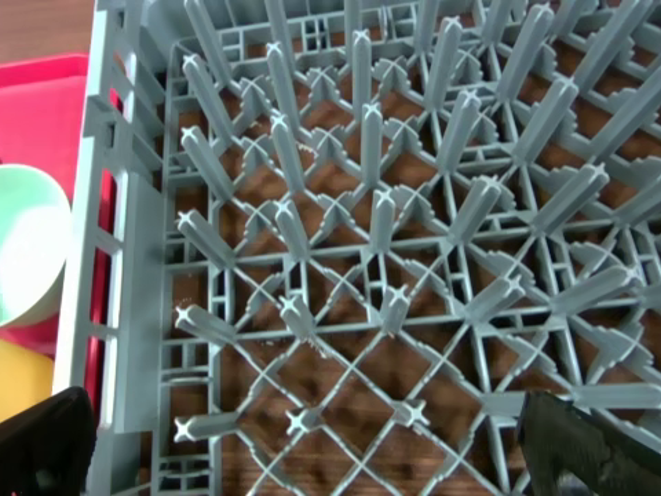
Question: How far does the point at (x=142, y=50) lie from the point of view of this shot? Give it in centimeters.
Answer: 33.1 centimeters

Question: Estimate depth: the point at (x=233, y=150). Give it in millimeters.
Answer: 352 millimeters

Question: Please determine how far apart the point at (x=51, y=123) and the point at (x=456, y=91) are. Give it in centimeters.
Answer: 33.9 centimeters

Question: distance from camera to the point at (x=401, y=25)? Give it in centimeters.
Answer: 36.9 centimeters

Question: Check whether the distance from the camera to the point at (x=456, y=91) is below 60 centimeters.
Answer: yes

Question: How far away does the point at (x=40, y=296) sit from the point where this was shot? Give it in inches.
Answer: 10.7 inches

